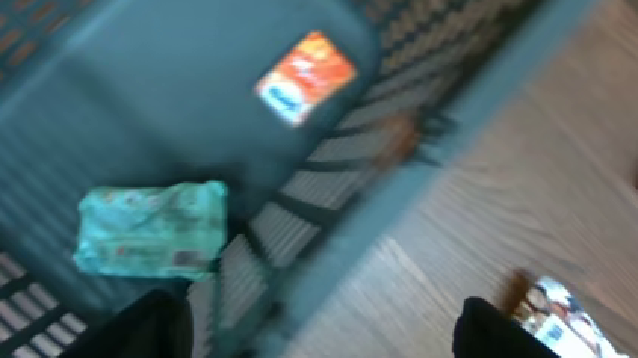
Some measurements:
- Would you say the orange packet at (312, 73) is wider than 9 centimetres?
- No.
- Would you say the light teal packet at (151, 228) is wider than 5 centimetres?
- Yes.
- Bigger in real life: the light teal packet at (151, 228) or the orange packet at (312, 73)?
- The light teal packet.
